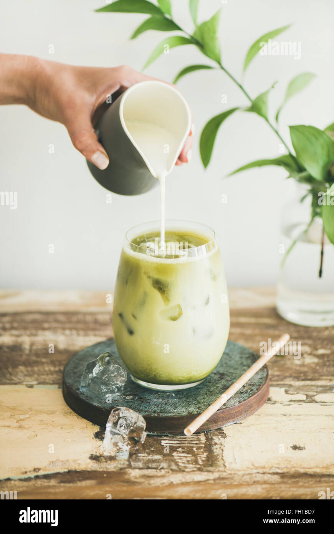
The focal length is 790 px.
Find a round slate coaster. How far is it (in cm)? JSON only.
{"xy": [176, 401], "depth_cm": 64.5}
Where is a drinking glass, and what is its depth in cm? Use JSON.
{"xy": [171, 305], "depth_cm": 62.5}
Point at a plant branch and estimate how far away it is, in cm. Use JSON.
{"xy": [233, 79], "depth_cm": 78.8}
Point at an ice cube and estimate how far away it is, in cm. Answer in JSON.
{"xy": [124, 431], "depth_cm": 61.6}
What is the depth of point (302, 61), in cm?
87.5
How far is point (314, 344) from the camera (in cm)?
78.2
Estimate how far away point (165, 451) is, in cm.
61.2
